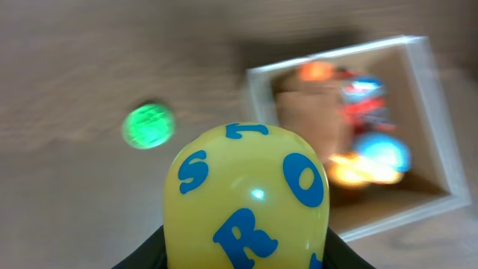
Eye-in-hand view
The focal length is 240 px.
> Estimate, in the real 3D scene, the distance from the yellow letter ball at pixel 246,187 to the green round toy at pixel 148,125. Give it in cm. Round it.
27 cm
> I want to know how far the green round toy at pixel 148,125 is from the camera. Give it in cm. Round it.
30 cm
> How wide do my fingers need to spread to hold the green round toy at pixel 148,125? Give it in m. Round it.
0.07 m
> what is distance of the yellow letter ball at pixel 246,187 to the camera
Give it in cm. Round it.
6 cm
